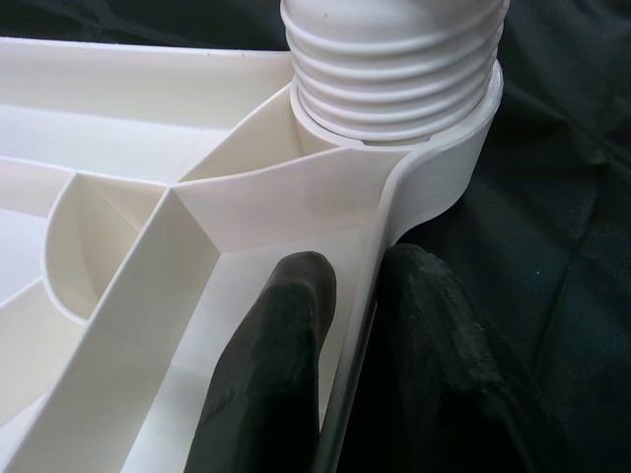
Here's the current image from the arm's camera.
point [552, 389] depth estimate (m): 0.10
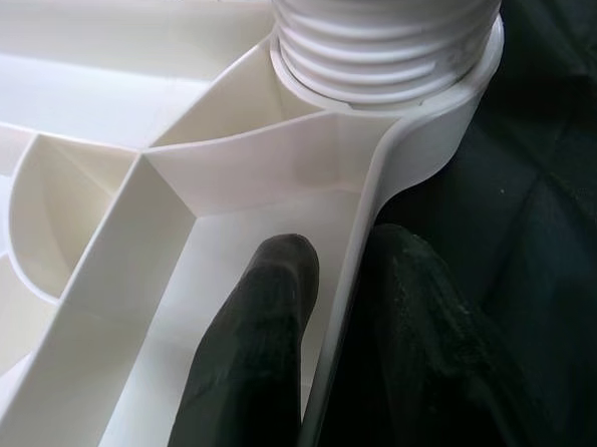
point [212, 255] depth estimate (m): 0.13
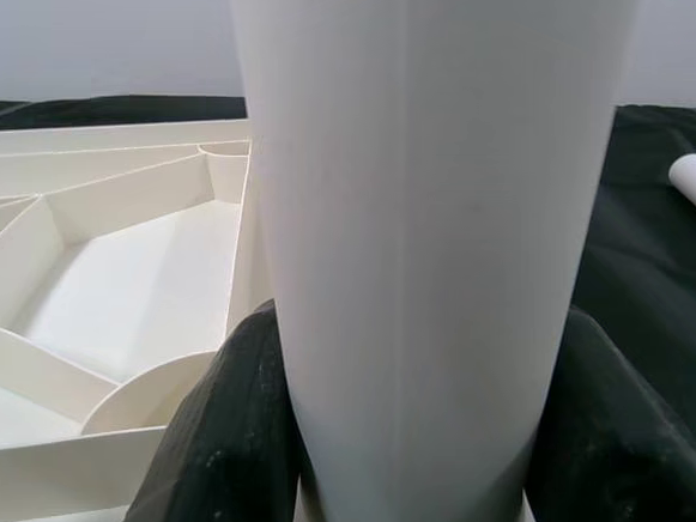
point [320, 441] depth estimate (m): 0.06
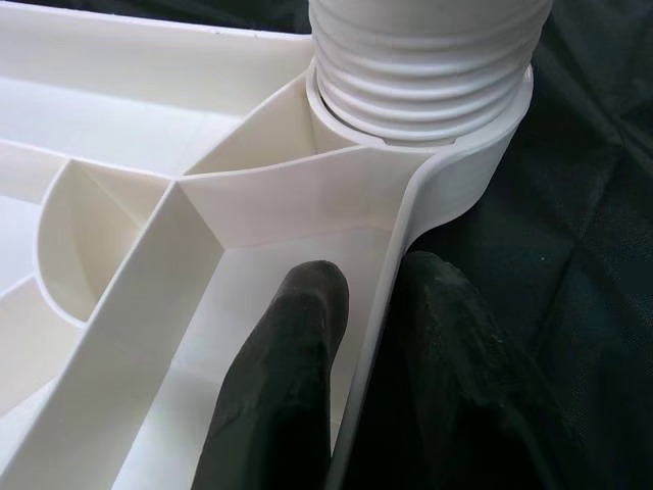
point [584, 211] depth estimate (m): 0.12
